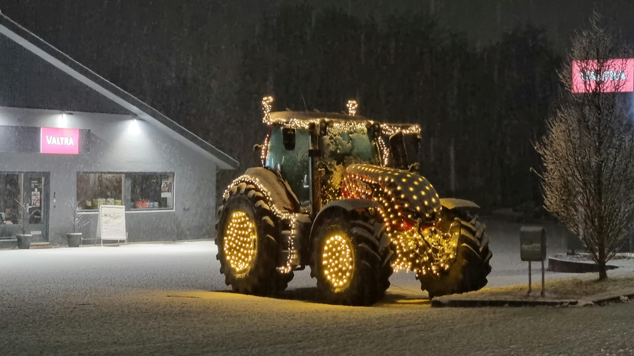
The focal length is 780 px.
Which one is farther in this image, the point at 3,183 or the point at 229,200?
the point at 3,183

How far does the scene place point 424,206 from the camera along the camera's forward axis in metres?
11.5

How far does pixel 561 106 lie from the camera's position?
1783 cm

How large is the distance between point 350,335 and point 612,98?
790 centimetres

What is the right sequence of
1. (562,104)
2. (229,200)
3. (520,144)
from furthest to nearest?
1. (520,144)
2. (562,104)
3. (229,200)

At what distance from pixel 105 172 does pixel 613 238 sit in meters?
18.3

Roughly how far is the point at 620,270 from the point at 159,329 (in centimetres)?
1068

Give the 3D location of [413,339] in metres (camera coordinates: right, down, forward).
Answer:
(1.06, 1.77, 8.61)

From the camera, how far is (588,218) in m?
14.2

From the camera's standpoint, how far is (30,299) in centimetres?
1256

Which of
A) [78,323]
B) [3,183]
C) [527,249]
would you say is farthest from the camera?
[3,183]

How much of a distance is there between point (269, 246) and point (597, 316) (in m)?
5.36

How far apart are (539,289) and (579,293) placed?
621mm

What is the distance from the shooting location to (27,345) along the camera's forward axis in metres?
8.48

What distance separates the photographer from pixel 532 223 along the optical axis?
45857mm

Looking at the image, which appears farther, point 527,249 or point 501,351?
point 527,249

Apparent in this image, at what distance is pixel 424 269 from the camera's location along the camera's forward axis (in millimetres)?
12063

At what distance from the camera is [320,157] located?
42.4 feet

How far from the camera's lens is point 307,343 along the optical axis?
27.6 feet

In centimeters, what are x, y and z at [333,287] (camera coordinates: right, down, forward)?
(25, 163, 1163)

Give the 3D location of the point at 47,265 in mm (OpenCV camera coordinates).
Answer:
(-6566, 2130, 19023)

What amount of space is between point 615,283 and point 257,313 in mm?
6287

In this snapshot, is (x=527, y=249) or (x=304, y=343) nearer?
(x=304, y=343)
